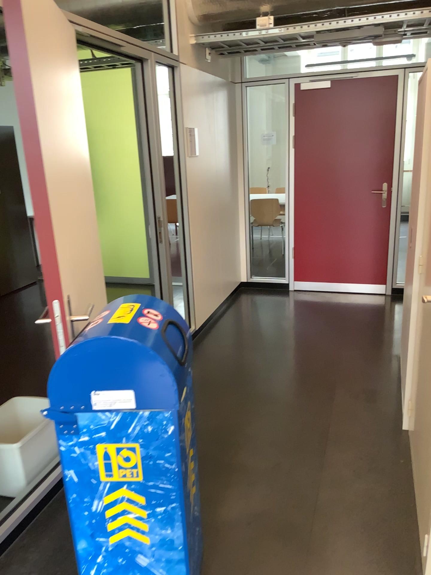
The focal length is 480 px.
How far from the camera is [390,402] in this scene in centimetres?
291

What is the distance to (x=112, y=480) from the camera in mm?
1464

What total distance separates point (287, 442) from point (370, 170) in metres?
3.08

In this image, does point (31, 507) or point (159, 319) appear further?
point (31, 507)

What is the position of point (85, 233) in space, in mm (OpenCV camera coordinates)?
(-533, -196, 1969)

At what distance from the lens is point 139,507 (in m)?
1.47

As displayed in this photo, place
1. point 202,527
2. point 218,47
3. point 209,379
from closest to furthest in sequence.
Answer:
point 202,527, point 209,379, point 218,47

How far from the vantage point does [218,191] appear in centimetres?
452

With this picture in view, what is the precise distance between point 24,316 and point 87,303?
2.05 ft

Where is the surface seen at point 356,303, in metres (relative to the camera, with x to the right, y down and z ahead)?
(1.40, 0.22, 4.71)

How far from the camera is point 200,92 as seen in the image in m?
4.05

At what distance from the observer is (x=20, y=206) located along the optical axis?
7.43 feet

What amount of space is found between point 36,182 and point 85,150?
28.4 inches

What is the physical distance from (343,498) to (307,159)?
3471 mm

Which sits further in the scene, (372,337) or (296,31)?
(372,337)

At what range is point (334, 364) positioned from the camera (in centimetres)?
345

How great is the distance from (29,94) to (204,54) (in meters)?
3.06

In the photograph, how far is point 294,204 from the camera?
4965 millimetres

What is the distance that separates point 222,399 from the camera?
3.05 meters

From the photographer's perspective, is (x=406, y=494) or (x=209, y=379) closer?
(x=406, y=494)

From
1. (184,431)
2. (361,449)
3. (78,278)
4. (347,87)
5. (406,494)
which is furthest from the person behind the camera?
(347,87)

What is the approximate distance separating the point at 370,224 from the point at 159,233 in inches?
97.0

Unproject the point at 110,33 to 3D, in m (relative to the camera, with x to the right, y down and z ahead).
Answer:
(-0.52, -1.24, 2.40)
